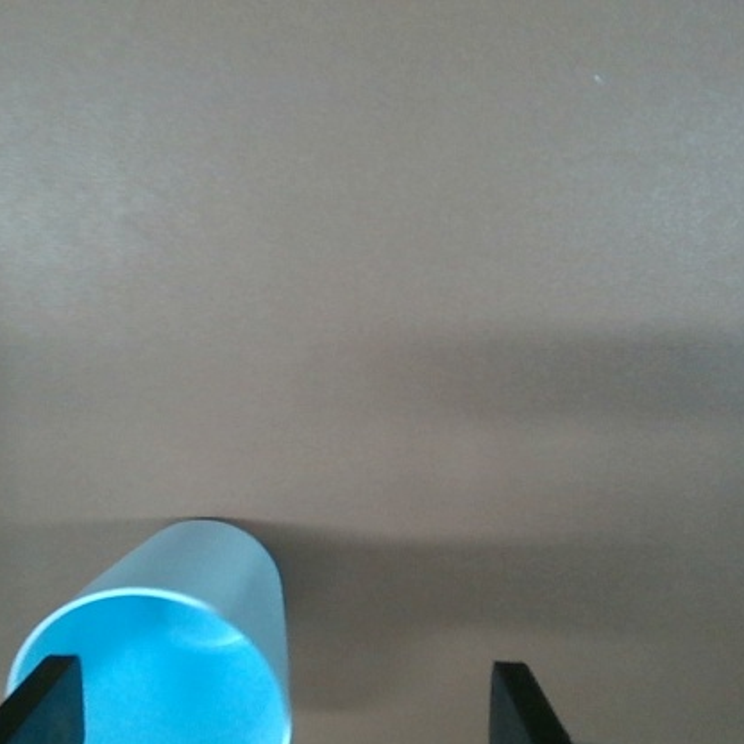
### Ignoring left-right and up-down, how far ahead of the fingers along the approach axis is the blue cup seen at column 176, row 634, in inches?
3.9 inches

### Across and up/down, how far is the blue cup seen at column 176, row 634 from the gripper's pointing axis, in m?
0.049 meters to the left / 0.022 meters down

